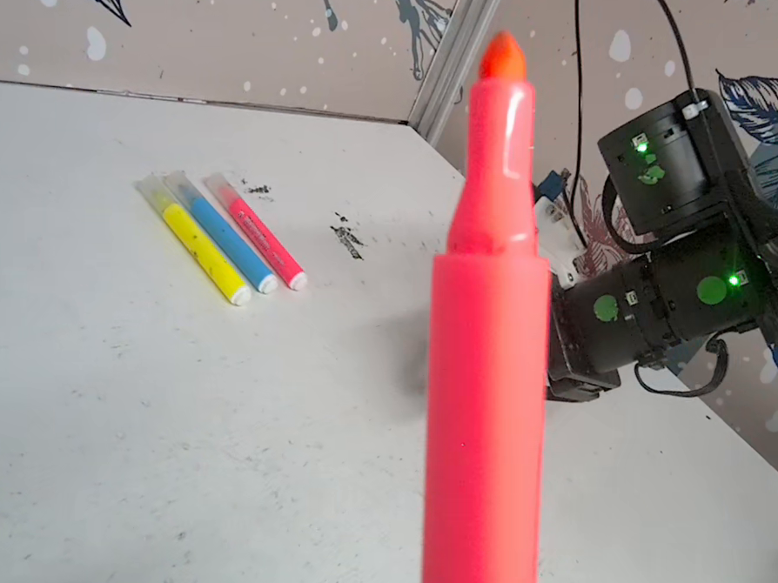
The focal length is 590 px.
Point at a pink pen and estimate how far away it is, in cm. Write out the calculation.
Location: (482, 431)
Edges: (427, 436), (544, 441)
Size in pixels = sqrt((544 - 427)^2 + (441 - 436)^2) = 117 px
Actual size: about 1.4 cm
Distance from the camera = focal length * actual size / size in pixels = 590 * 1.4 / 117 = 7.1 cm
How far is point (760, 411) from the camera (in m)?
0.69
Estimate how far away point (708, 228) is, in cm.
33.3
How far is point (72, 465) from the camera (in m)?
0.28
